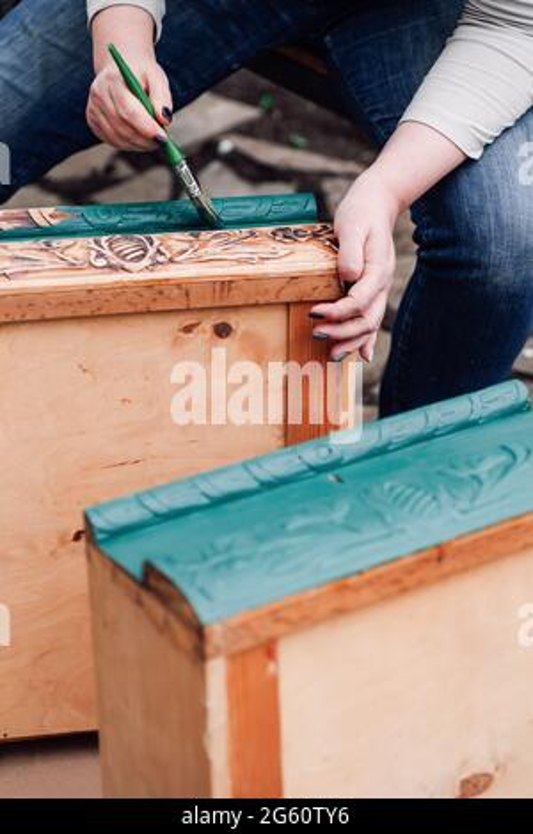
Q1. Along the optical axis, what's the offset from point column 199, row 629 to the green paintbrush handle seen at column 144, row 102?
[1] 0.59 m [2] 0.39 m
A1. 2

Q2. From the camera's point of view, is point column 436, row 300 or point column 116, row 302 farther away?
[1] point column 116, row 302 [2] point column 436, row 300
A2. 2

Q3. Can you tell how far the paintbrush is from the camera?
[1] 3.21 m [2] 0.92 m [3] 1.72 m
A3. 3

Q4. What depth does the camera see point column 121, row 100 at?
[1] 3.18 m [2] 5.90 m [3] 0.93 m [4] 1.72 m
A4. 4

